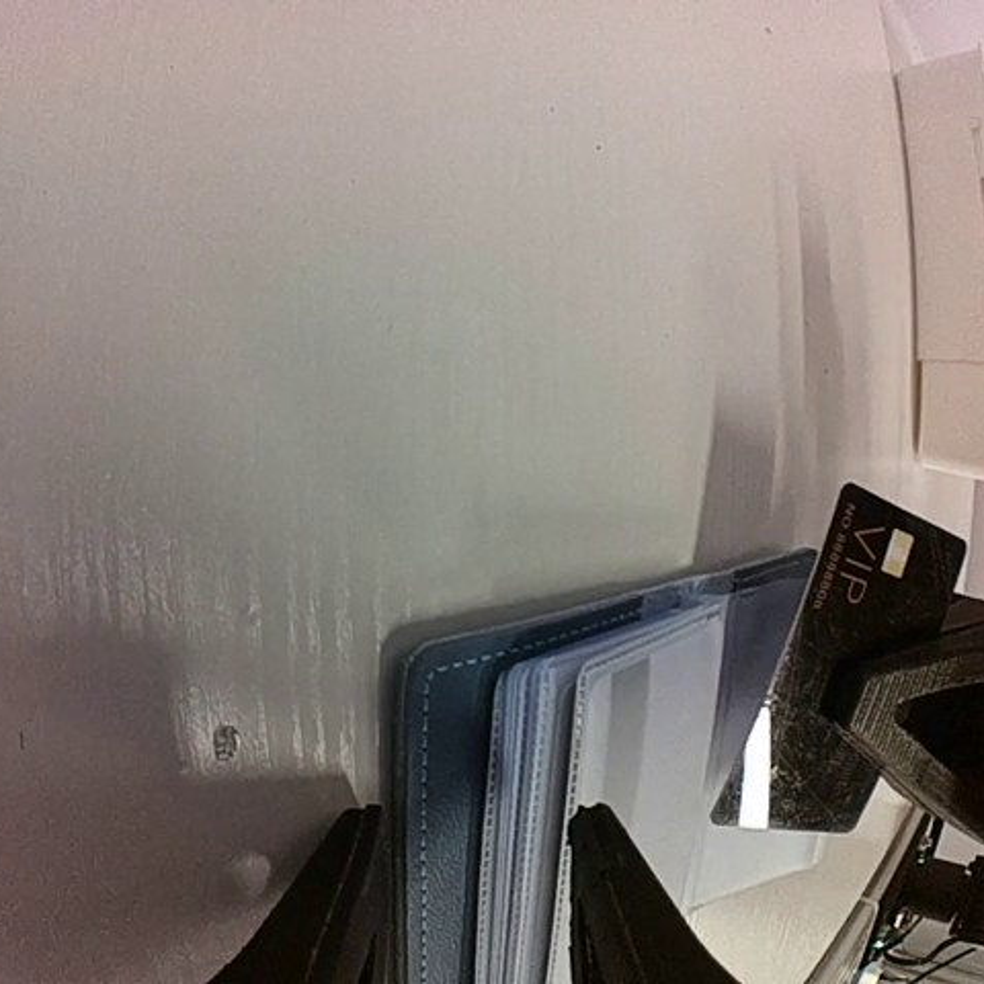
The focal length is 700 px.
### Suppose the fingertips of the gripper sit at the origin. Along the camera axes, x right, y down, z forward, where is the black credit card marked VIP, in cm?
[9.1, -1.2, 5.6]

